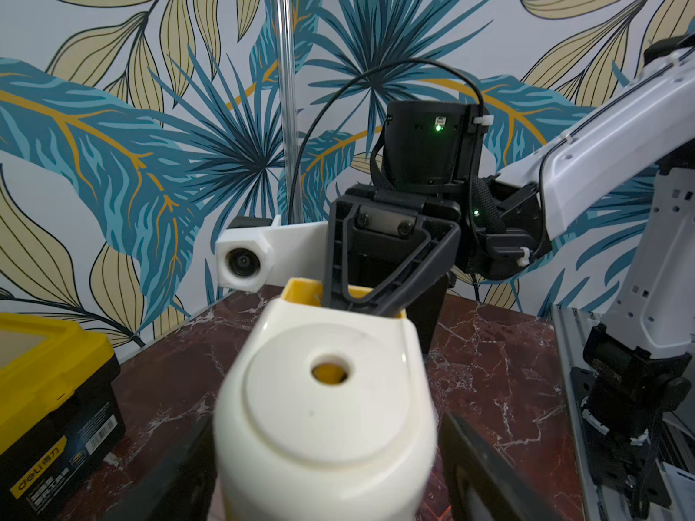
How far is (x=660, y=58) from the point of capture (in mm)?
281

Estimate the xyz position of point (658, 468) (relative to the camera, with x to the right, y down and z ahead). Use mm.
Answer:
(388, 245, 394)

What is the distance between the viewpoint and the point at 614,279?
0.670 m

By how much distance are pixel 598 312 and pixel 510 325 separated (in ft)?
0.732

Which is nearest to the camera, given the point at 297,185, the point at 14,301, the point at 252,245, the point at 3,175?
the point at 252,245

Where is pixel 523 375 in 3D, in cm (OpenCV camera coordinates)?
(30.7, 18.9, 53.7)

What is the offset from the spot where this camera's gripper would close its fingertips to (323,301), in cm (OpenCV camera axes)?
(-0.4, -3.5, 1.7)

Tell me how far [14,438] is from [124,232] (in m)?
0.353

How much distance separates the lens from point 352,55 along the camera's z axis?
2.375 ft

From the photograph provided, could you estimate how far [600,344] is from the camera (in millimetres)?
407

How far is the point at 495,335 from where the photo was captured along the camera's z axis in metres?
0.628

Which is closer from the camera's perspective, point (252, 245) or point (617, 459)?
point (252, 245)

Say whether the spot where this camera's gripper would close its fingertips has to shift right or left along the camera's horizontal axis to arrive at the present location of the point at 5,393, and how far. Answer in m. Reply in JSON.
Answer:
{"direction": "left", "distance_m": 0.318}

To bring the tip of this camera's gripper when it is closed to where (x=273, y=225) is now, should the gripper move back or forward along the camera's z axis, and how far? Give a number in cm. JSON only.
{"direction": "forward", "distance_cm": 9.5}

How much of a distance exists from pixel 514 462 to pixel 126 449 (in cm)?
52.7

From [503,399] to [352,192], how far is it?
0.465 metres

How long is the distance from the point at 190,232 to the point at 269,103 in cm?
39.8

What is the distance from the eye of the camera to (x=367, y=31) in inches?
27.15

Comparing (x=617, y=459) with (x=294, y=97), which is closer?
(x=617, y=459)

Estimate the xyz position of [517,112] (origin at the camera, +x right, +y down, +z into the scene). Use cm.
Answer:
(34.4, -28.4, 61.8)

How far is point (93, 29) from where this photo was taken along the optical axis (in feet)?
1.398

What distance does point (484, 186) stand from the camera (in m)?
0.235

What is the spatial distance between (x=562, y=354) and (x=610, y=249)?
247 millimetres

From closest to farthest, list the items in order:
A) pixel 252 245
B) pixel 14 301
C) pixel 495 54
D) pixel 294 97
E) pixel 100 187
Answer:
pixel 252 245
pixel 14 301
pixel 100 187
pixel 495 54
pixel 294 97

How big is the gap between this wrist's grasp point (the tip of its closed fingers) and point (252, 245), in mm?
114

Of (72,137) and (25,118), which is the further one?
(72,137)

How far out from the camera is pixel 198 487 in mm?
78
